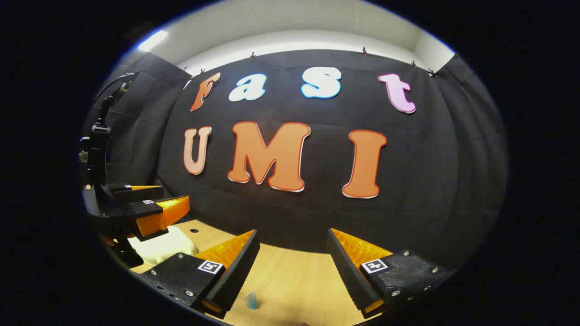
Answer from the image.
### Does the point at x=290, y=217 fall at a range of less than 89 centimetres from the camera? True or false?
true

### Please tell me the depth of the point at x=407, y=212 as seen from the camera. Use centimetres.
about 46.2 centimetres

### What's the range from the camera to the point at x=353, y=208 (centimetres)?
about 52.7 centimetres

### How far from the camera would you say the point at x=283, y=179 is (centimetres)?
about 58.4 centimetres

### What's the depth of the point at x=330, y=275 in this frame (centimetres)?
about 42.7 centimetres

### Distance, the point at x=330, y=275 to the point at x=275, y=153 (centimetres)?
about 62.6 centimetres

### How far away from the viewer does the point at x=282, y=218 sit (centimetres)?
about 60.5 centimetres

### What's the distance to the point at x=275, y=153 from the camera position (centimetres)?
about 58.7 centimetres

